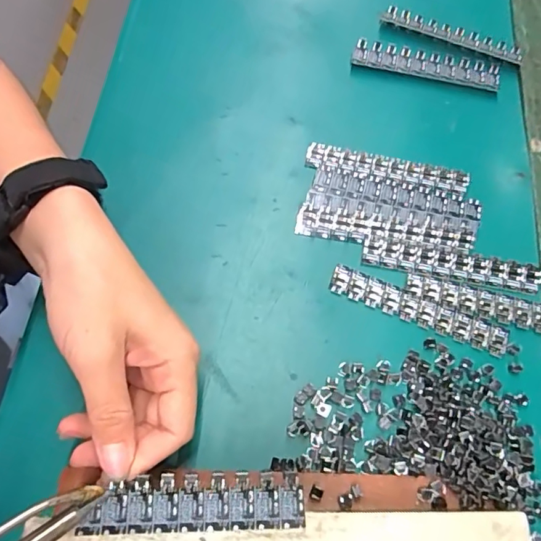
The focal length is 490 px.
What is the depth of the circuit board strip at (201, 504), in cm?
21.6
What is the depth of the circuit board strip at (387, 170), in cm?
33.1
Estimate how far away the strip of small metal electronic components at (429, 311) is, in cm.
29.7
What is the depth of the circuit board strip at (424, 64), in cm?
36.8
